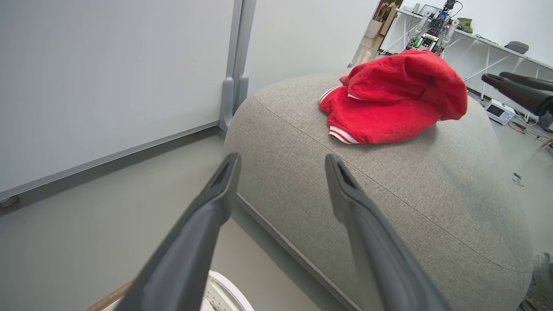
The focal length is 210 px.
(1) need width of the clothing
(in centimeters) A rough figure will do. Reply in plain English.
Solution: My estimate is 13 centimeters.
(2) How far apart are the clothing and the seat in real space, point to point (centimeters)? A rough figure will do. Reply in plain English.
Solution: 14 centimeters
